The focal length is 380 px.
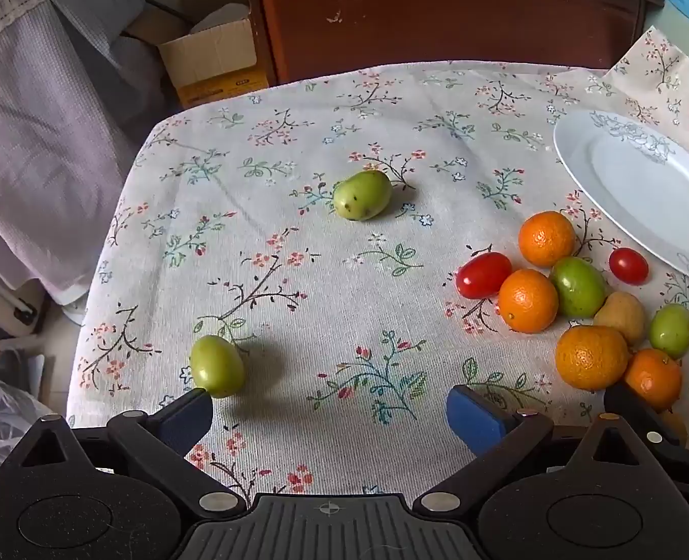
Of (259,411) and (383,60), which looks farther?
(383,60)

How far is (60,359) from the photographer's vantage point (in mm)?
554

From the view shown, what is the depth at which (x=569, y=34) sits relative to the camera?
0.987ft

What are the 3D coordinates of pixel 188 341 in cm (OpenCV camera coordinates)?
(-7.9, 3.1, 18.0)

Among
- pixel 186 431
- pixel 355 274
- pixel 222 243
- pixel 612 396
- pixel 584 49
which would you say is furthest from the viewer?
pixel 584 49

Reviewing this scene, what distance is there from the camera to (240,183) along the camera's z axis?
0.255 meters

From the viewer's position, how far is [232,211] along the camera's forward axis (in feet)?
0.782

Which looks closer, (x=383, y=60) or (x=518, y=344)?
(x=518, y=344)

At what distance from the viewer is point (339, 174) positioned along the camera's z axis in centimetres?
25.0

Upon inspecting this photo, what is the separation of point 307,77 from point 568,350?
1.083 feet

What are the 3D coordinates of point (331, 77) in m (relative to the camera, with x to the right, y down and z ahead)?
(-0.011, -0.198, 0.333)

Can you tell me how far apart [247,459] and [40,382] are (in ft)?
2.128

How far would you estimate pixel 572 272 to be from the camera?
0.158m

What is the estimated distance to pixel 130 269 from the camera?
0.211 m

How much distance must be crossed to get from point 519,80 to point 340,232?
285 mm

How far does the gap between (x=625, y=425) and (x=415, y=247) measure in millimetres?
147

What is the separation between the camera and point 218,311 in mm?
190
